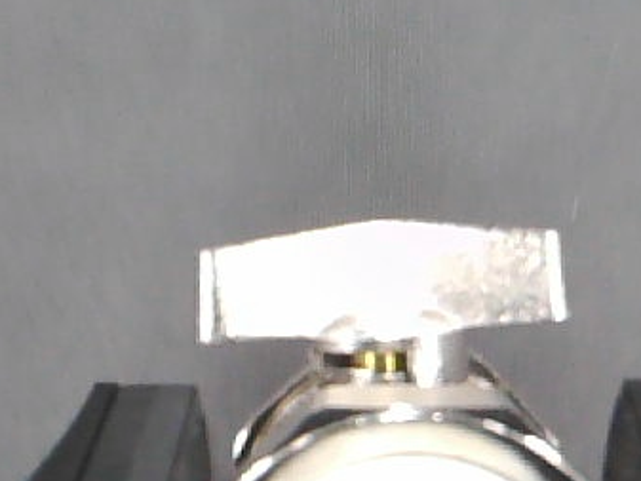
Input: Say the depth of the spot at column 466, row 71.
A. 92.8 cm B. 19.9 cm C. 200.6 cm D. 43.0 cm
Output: D.
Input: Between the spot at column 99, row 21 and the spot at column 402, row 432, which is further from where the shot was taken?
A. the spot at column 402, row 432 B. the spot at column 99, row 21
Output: B.
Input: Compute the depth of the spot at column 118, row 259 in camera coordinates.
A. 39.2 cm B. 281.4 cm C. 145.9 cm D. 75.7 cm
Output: A.
